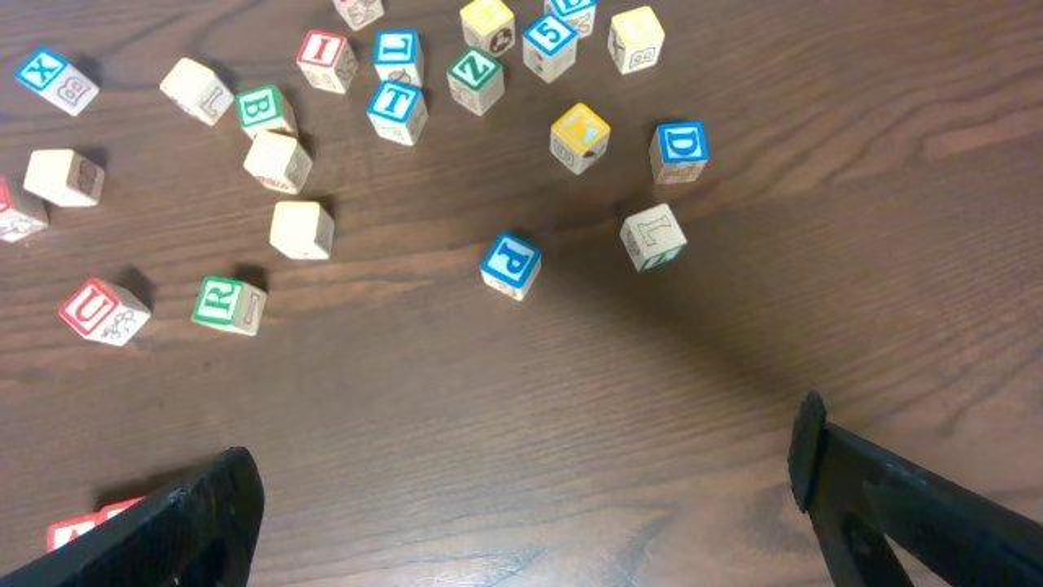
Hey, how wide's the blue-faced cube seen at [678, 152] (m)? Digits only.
0.037
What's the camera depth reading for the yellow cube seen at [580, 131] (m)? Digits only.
0.361
